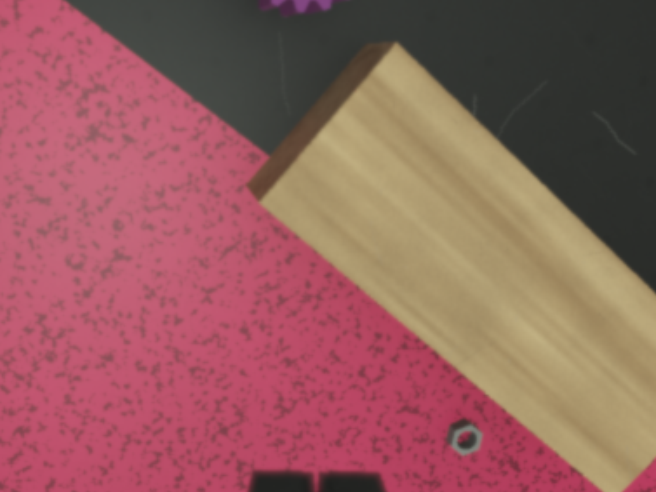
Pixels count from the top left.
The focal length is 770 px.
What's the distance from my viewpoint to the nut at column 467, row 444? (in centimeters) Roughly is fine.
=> It's roughly 26 centimetres from the lens.
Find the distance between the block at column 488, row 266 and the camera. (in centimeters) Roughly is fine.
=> That's 21 centimetres.
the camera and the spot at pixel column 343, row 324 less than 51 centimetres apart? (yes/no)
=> Yes
